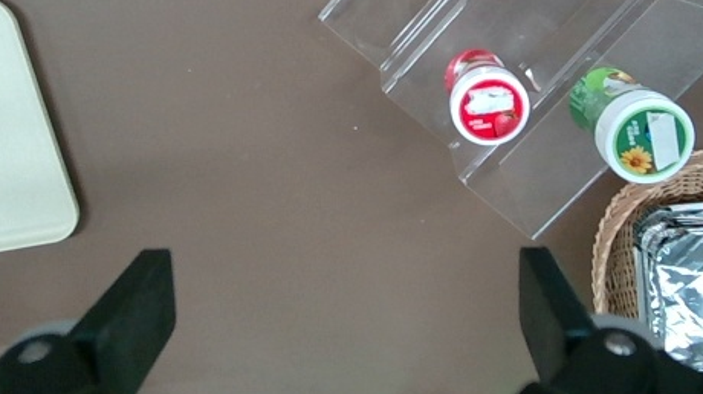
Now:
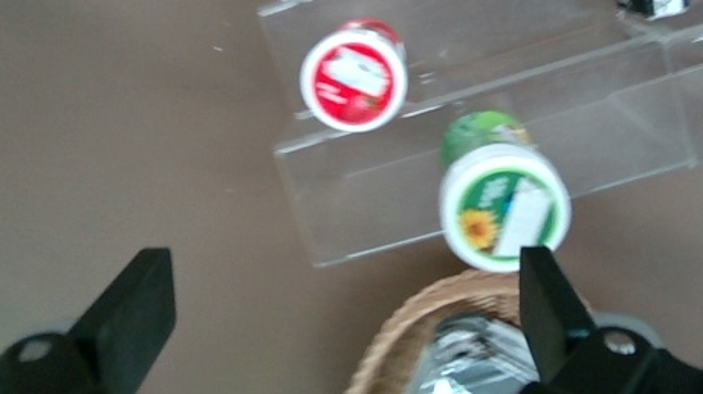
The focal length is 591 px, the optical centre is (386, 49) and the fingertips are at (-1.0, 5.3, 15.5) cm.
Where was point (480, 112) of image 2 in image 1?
[584, 75]
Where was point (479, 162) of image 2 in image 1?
[613, 119]
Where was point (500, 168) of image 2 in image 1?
[630, 115]
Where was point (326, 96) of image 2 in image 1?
[478, 128]
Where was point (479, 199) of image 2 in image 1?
[627, 141]
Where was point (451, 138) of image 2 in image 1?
[576, 107]
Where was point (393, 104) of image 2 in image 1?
[525, 107]
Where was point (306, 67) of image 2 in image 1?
[453, 116]
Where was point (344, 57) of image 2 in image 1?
[475, 96]
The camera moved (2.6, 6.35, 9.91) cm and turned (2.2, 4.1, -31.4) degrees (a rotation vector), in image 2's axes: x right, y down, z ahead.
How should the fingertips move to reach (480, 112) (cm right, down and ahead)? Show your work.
Same point in image 1: (584, 75)
Lens distortion: small
Without the rotation = (584, 75) rotated by (-2.2, -4.1, 31.4) degrees = (493, 183)
Shift in y = 183 - 112 = 71 px
Pixels from centre = 183 - 49 = 134 px
Depth = (focal length × move down - pixels from centre × move ahead) / shift = (591 × 6.35 - 134 × 9.91) / 71 = (3752.85 - 1327.94) / 71 = 2424.91 / 71 = 34.2 cm
Right of the camera = (x - centre x) × depth / focal length = (480 - 386) × 34.2 / 591 = 5.4 cm
Down from the camera = (y - centre y) × depth / focal length = (112 - 49) × 34.2 / 591 = 3.6 cm
Offset = (right, down, depth) - fingertips = (5.4, 3.6, 34.2) - (-1.0, 5.3, 15.5) = (6.4, -1.7, 18.7) cm
Between the fingers? no
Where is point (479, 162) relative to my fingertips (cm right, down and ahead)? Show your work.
Same point in image 1: (613, 119)
Lens distortion: small
Without the rotation = (613, 119) rotated by (-2.2, -4.1, 31.4) degrees = (495, 235)
Shift in y = 235 - 162 = 73 px
Pixels from centre = 235 - 49 = 186 px
Depth = (focal length × move down - pixels from centre × move ahead) / shift = (591 × 6.35 - 186 × 9.91) / 73 = (3752.85 - 1843.26) / 73 = 1909.59 / 73 = 26.2 cm
Right of the camera = (x - centre x) × depth / focal length = (479 - 386) × 26.2 / 591 = 4.1 cm
Down from the camera = (y - centre y) × depth / focal length = (162 - 49) × 26.2 / 591 = 5.0 cm
Offset = (right, down, depth) - fingertips = (4.1, 5.0, 26.2) - (-1.0, 5.3, 15.5) = (5.1, -0.3, 10.7) cm
Between the fingers? no
